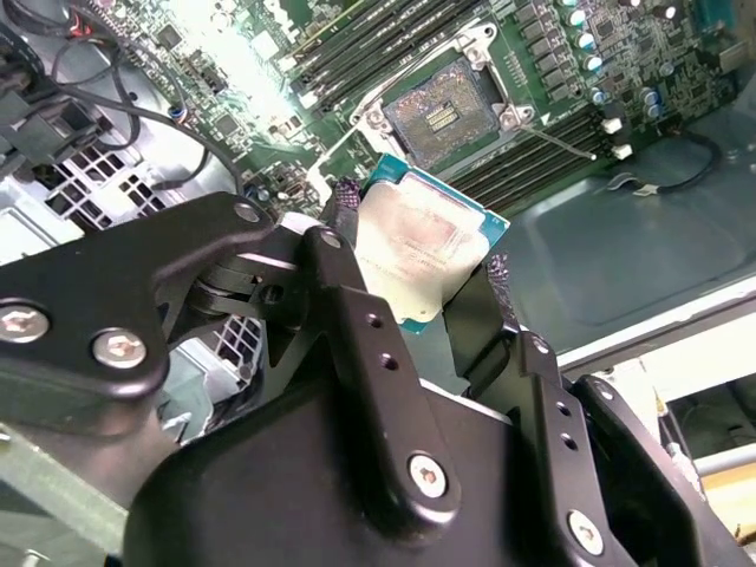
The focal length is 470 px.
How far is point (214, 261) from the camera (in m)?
0.093
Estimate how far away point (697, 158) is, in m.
0.275
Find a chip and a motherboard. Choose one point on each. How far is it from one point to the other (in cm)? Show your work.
Chip: pixel (444, 115), depth ≈ 29.9 cm
Motherboard: pixel (513, 99), depth ≈ 29.4 cm
Gap in the image plane ≈ 4.3 cm
Depth gap = 29.9 − 29.4 = 0.5 cm
Distance = √(gap in the image plane² + depth gap²) = √(4.3² + 0.5²) = 4.3 cm
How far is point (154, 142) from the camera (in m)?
0.331
